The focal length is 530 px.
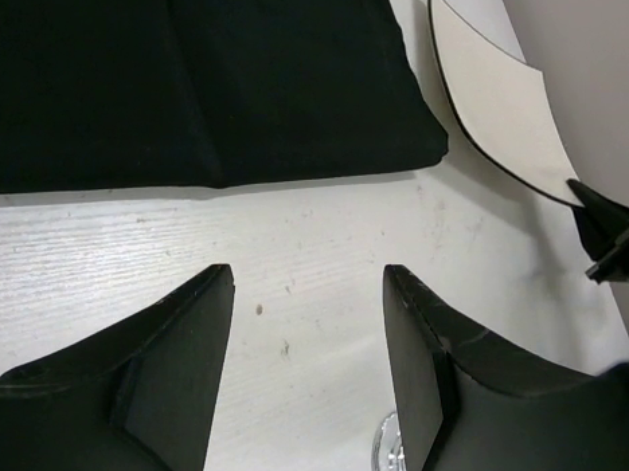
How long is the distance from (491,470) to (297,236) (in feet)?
0.87

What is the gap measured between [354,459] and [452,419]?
25.0 centimetres

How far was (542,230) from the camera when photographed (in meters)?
0.58

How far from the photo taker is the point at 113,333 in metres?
0.10

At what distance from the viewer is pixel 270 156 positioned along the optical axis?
1.008 ft

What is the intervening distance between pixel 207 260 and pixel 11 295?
3.61 inches

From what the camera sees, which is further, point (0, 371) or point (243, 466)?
point (243, 466)

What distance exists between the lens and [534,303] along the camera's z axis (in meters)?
0.51

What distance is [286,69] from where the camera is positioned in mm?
344

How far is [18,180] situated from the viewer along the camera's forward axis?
0.22 m

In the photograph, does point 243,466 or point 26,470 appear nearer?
point 26,470

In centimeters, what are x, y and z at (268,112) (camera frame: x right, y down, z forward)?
(-2.8, -7.5, 31.9)

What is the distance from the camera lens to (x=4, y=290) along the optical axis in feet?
0.69

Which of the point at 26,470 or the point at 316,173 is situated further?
the point at 316,173

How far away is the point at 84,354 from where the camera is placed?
0.277 ft

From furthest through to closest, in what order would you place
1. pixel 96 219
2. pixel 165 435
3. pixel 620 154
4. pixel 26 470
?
pixel 620 154, pixel 96 219, pixel 165 435, pixel 26 470

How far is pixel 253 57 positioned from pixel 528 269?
356 millimetres

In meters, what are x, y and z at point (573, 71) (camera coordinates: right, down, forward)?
(0.367, -0.233, 0.720)

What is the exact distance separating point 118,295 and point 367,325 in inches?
6.39

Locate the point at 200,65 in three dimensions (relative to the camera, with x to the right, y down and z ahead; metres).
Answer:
(-0.064, -0.096, 0.295)

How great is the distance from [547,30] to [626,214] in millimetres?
365

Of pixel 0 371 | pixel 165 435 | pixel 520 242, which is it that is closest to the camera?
pixel 165 435

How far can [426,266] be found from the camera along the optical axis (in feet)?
1.33
